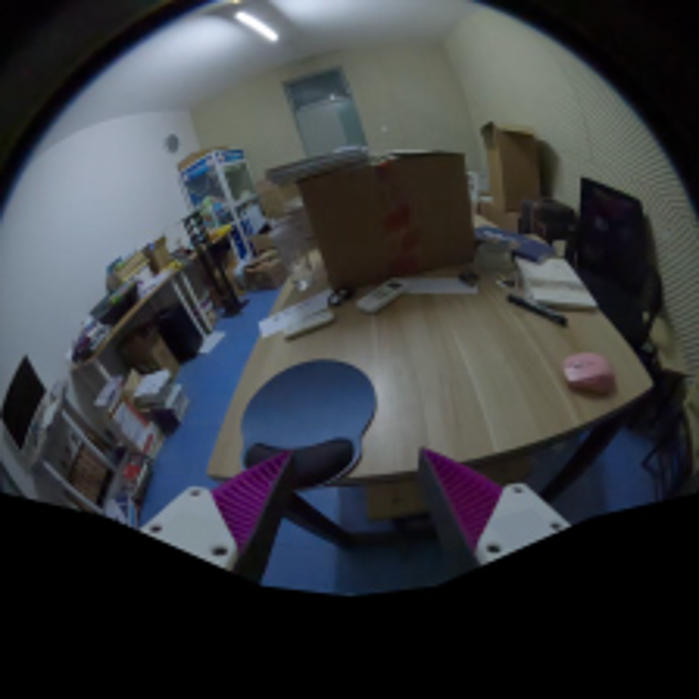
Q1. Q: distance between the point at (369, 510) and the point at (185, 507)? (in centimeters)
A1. 55.0 cm

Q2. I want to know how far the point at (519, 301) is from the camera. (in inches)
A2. 18.9 in

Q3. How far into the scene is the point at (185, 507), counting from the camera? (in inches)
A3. 3.1 in

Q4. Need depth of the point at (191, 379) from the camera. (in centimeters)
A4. 189.1 cm

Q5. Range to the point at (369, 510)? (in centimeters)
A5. 52.9 cm

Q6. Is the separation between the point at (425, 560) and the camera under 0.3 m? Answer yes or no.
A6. no

